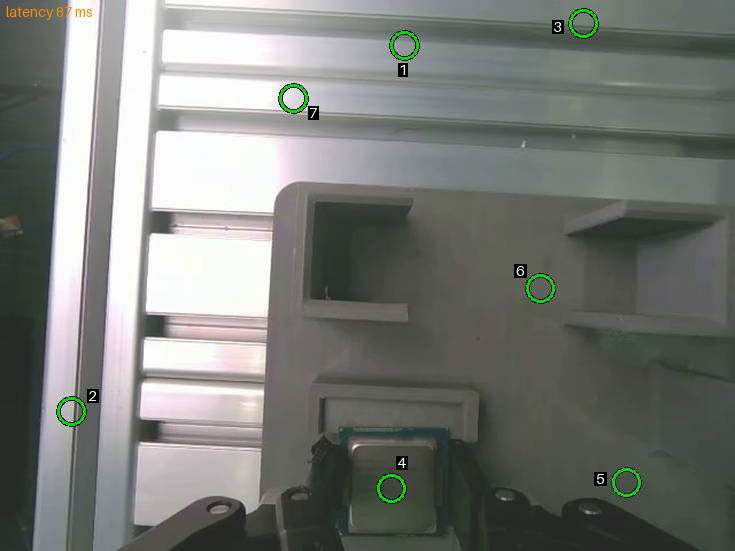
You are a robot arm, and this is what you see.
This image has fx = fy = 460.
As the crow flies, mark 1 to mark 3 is 0.071m.
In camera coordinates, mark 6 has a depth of 0.167m.
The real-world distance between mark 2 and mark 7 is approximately 0.147m.
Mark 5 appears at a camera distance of 0.165m.
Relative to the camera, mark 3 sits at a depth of 0.176m.
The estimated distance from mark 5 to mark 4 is 0.090m.
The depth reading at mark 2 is 0.171m.
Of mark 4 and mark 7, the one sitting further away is mark 7.
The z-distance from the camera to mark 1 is 0.177m.
